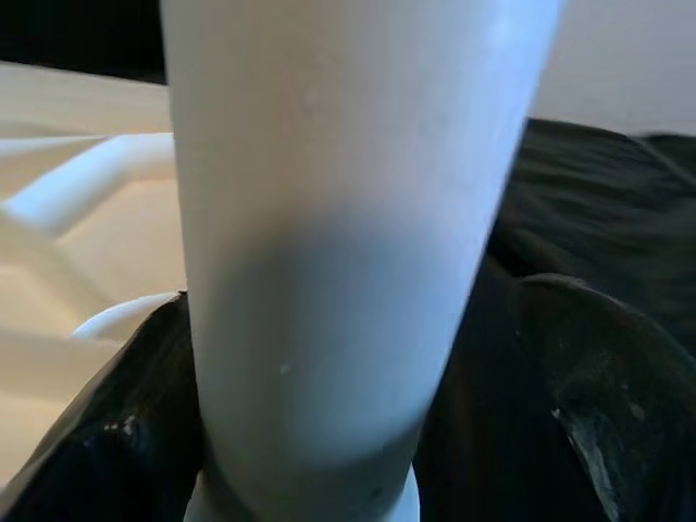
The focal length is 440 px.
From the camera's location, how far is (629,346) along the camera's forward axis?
0.066 meters

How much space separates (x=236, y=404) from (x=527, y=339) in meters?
0.058

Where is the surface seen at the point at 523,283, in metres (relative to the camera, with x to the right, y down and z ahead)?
(0.037, 0.006, 0.093)

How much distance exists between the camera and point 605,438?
0.066 metres

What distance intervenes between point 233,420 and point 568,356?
5.8cm

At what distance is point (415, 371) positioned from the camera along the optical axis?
56 mm

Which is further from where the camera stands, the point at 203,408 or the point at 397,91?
the point at 203,408

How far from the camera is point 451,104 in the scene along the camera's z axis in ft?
0.150

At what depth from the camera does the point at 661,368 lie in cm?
6.0

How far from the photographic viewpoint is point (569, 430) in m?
0.071

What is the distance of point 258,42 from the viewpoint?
41mm

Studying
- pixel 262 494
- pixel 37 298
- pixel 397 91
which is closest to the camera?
pixel 397 91

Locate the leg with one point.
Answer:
(349, 239)

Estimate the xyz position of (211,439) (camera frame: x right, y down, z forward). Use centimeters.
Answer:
(-2.1, 2.8, 6.6)

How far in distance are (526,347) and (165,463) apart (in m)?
0.067

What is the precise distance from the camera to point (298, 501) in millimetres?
62

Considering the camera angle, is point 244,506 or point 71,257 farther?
point 71,257

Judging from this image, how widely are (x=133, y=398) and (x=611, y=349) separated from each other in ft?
0.235
